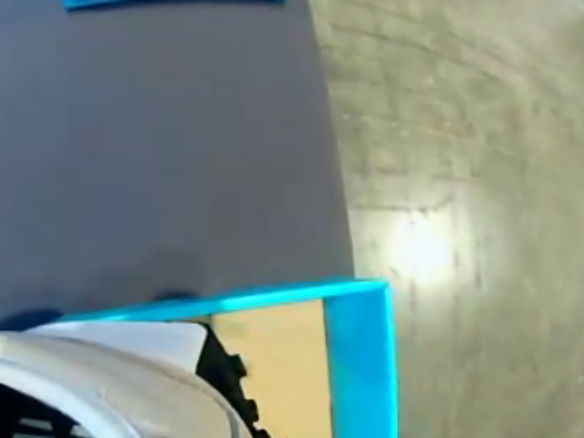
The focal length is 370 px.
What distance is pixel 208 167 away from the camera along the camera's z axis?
1.350 feet

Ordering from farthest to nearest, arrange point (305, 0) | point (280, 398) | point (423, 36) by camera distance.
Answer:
point (423, 36), point (305, 0), point (280, 398)

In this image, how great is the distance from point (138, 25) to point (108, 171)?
20.8 cm

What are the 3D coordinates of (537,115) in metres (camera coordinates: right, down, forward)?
(1.540, -0.755, 1.927)

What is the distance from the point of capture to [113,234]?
0.367 m

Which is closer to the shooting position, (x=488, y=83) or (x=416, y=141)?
(x=416, y=141)

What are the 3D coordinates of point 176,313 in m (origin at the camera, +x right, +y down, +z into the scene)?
(-0.083, 0.067, 0.251)

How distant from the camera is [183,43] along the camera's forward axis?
0.425 m

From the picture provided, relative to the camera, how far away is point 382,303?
304 mm

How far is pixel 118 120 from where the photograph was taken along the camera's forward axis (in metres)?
0.386

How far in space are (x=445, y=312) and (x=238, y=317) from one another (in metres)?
1.321

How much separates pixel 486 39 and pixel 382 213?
1473 mm

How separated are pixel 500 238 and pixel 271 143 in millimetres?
1598

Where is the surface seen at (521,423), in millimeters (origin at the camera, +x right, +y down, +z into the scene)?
(1369, 1066, 1595)

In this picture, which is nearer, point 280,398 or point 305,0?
point 280,398

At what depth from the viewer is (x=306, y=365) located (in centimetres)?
40.9

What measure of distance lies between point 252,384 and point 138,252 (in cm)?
19.6

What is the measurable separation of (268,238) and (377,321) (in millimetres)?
164

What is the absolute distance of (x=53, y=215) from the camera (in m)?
0.347

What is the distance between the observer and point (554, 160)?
6.339ft

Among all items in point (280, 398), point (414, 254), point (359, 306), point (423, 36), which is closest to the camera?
point (359, 306)

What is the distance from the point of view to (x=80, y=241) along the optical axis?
35.3cm

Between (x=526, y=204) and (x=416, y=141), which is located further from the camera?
(x=526, y=204)
